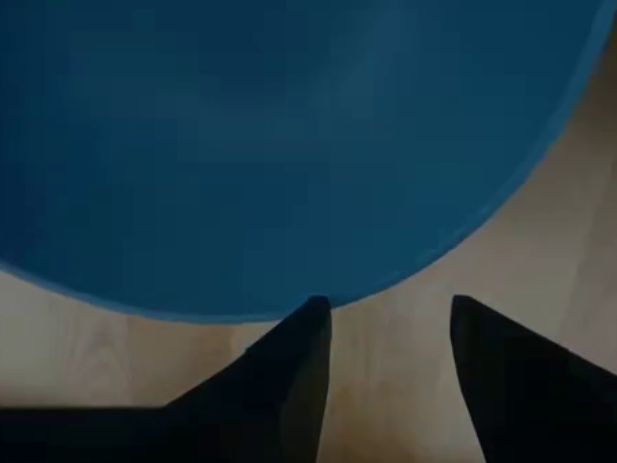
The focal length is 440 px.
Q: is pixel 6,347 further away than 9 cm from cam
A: yes
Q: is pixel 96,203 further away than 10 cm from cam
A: yes
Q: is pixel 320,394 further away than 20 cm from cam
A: no
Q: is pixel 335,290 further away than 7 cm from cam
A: yes
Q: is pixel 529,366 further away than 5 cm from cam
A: yes
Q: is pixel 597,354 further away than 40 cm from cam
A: no
